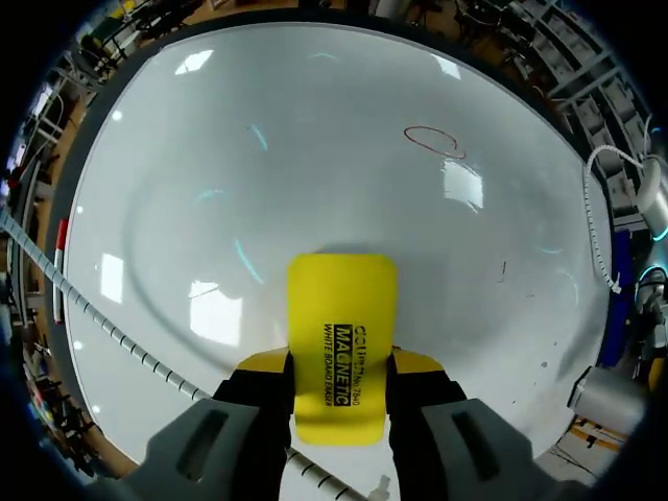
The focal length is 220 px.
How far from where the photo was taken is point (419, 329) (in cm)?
12.6

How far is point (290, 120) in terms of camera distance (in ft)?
0.424

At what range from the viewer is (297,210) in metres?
0.125

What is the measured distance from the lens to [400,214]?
13.0 centimetres

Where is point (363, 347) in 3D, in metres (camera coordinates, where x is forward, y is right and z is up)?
(0.088, 0.010, -0.039)

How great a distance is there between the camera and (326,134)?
0.428 feet

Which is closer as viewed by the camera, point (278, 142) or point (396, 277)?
point (396, 277)

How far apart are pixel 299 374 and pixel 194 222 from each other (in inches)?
4.32

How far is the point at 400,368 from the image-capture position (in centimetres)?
7.8

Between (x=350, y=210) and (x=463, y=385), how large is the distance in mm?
154

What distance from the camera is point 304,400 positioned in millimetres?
86

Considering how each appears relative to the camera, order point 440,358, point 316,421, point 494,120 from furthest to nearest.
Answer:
point 494,120
point 440,358
point 316,421

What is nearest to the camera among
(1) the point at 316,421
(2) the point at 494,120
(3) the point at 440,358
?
(1) the point at 316,421

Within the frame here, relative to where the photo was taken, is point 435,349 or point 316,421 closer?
point 316,421

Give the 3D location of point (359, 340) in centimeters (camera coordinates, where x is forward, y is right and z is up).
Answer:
(8.8, 0.8, -3.6)

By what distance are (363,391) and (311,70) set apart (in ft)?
0.737

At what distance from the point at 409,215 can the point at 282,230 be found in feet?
0.255

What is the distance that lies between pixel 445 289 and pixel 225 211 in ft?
0.481

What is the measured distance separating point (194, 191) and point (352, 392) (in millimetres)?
151

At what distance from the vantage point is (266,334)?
0.386ft

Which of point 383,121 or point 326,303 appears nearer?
point 326,303

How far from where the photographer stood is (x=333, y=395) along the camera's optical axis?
0.086m

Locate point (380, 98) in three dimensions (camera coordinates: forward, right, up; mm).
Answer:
(137, 32, 121)
